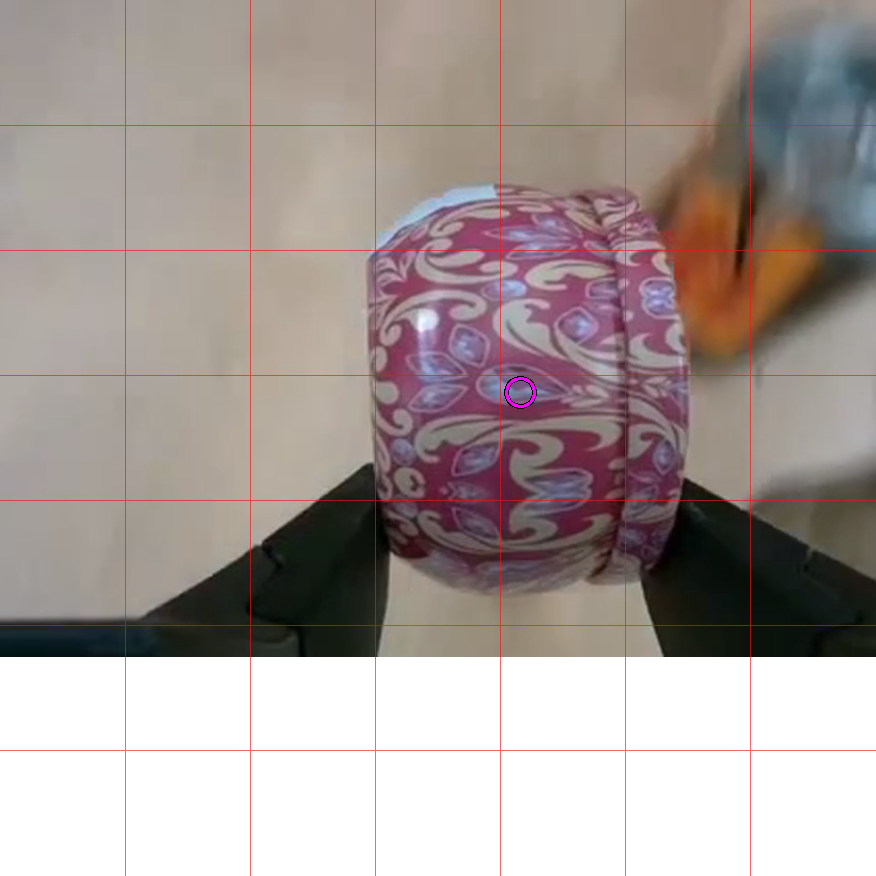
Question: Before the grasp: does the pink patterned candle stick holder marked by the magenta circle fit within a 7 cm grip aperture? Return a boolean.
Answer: true

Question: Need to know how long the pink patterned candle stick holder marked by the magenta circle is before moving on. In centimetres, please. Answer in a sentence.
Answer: Lengthwise, the pink patterned candle stick holder marked by the magenta circle comes in at around 5.6 cm.

